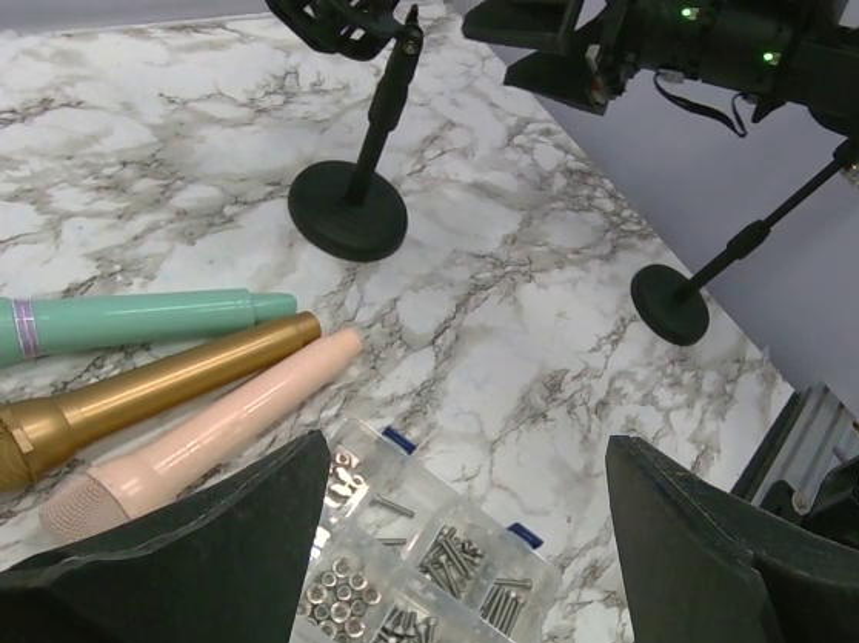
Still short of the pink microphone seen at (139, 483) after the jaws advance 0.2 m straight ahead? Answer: No
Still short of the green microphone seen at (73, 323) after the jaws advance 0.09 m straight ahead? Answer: Yes
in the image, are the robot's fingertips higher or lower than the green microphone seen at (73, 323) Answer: Lower
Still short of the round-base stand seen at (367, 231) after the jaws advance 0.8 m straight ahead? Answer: No
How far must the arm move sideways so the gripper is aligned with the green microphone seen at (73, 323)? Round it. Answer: 26 cm left
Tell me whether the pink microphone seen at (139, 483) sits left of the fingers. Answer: Yes
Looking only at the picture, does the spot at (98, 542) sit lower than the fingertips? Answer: Yes
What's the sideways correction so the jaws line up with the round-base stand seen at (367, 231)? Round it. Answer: 11 cm left
